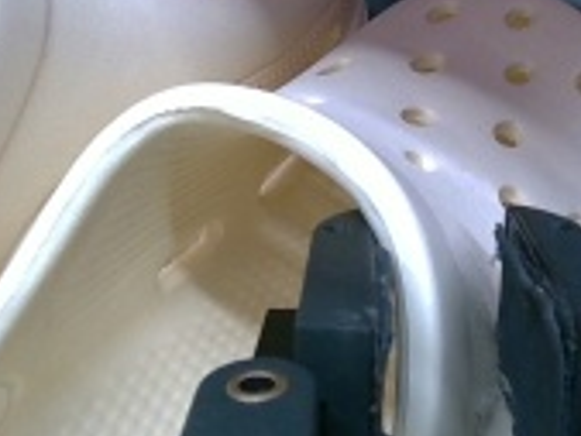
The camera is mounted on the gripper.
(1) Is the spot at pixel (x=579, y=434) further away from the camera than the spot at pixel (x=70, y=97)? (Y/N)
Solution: N
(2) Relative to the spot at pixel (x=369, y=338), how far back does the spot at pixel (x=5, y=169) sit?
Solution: 4.4 centimeters
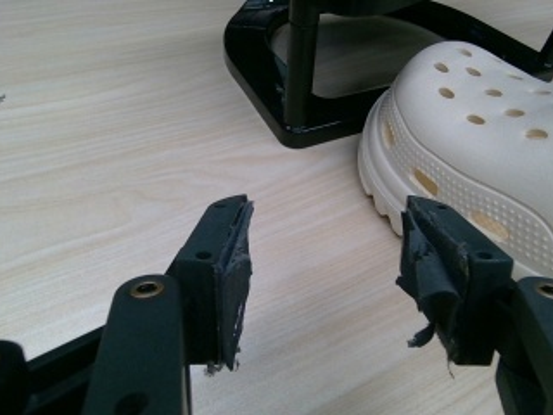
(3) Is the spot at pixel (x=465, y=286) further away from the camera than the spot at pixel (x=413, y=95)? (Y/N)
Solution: N
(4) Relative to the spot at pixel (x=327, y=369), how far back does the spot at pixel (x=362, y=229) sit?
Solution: 5.0 centimeters
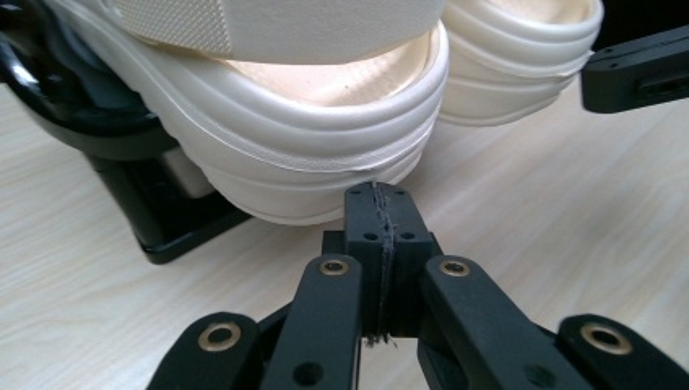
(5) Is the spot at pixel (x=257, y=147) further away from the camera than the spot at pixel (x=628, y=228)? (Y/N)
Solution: N
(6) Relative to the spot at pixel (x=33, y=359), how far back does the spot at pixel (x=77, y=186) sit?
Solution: 9.0 centimeters
